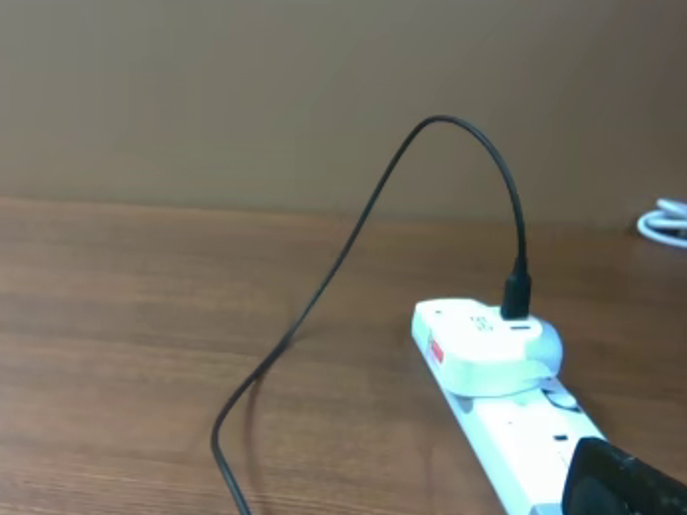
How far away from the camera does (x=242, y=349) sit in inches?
16.97

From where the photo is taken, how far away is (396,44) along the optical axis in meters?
0.570

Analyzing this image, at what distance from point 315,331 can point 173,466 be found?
0.154 m

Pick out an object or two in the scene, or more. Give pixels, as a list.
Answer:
- cable (276, 351)

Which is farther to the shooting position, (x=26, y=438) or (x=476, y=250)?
(x=476, y=250)

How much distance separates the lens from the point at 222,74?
575 mm

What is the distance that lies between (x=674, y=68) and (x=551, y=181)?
137mm

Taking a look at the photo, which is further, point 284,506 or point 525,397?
point 525,397

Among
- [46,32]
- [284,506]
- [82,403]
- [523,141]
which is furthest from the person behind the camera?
[523,141]

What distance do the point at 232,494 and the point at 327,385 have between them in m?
0.104

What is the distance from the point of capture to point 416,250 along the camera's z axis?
23.04 inches

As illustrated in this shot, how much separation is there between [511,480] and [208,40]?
431mm

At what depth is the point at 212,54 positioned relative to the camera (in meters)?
0.567

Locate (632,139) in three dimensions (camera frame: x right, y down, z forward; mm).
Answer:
(261, -109, 621)

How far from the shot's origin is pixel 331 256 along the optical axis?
1.850 ft

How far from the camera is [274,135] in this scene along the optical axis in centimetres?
60.5

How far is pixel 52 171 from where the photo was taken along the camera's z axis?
24.12 inches

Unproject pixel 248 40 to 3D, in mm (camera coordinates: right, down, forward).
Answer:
(-85, -194, 562)
